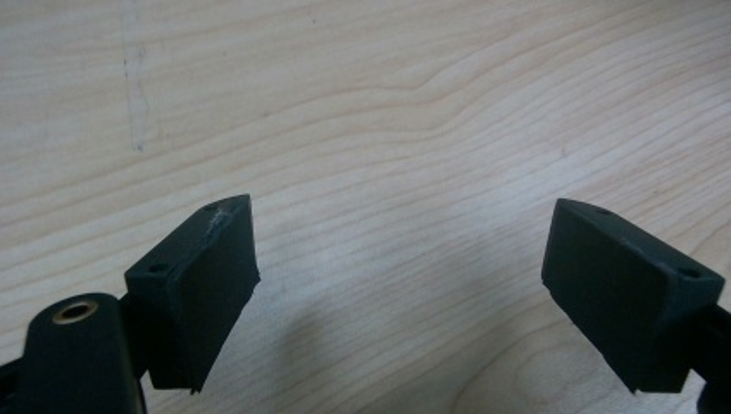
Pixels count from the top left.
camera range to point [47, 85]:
18.7cm.
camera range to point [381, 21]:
19.3cm.
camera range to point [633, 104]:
15.2cm.
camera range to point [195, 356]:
6.4cm.
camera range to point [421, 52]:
17.8cm.
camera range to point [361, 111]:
16.1cm.
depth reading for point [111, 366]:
4.7cm.
